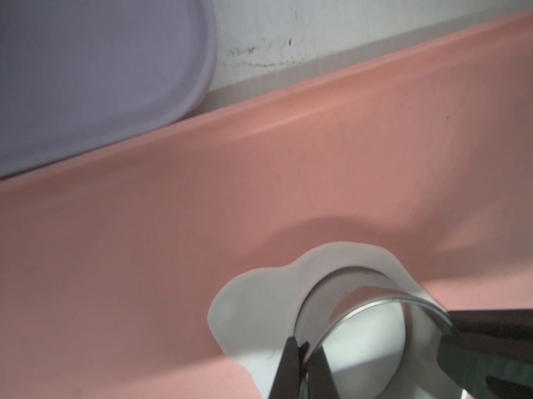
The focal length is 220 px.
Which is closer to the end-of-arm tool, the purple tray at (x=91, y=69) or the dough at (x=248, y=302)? The dough.
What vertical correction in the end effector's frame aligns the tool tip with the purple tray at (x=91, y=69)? Up 9.5 cm.
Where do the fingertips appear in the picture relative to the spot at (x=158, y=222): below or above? Below.
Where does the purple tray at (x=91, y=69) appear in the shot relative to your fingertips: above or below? Above.
